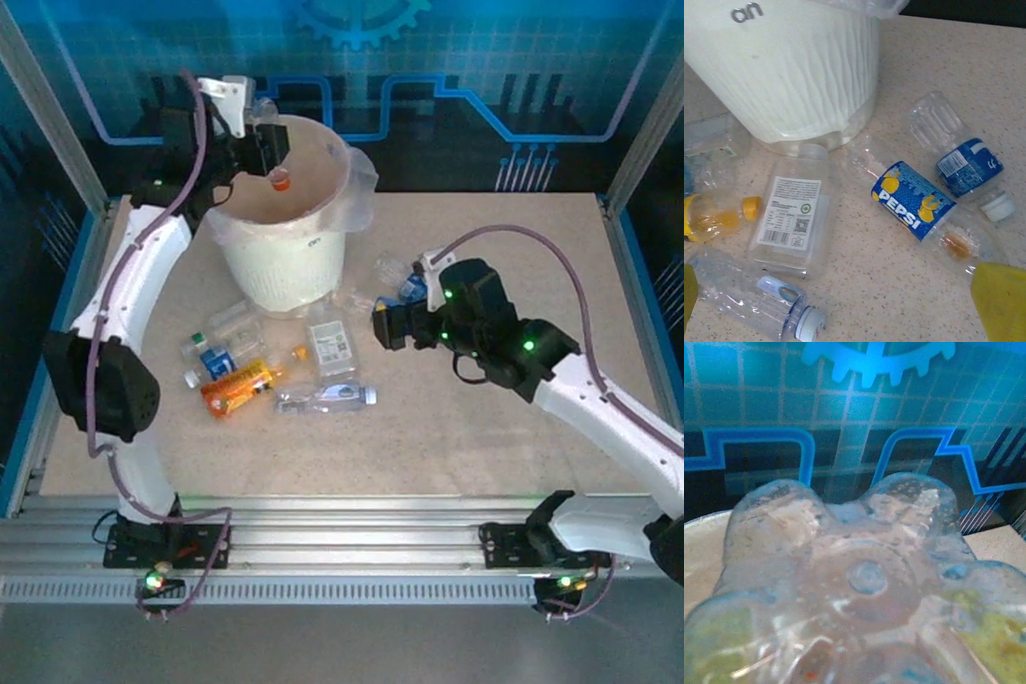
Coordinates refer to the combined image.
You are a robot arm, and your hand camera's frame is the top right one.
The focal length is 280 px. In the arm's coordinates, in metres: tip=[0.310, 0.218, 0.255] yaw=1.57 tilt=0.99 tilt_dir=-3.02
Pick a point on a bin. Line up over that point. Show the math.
Bin: pixel (791, 64)
Where the gripper would land: (875, 315)
Offset right in the image: about -0.048 m
Offset up in the image: about 0.198 m
Image right, in the arm's axes = (cos(yaw), sin(yaw)) = (cos(1.57), sin(1.57)) = (0.001, 1.000)
Image up, in the arm's axes = (-sin(yaw), cos(yaw)) = (-1.000, 0.001)
Move = offset right * image right + offset up * image up = -0.048 * (0.001, 1.000) + 0.198 * (-1.000, 0.001) = (-0.198, -0.048) m
New position = tip + move = (0.310, 0.218) + (-0.198, -0.048) = (0.112, 0.170) m
Distance to move = sqrt((-0.198)^2 + (-0.048)^2) = 0.204 m
Already lined up (within 0.02 m)? 0.204 >= 0.02, so no
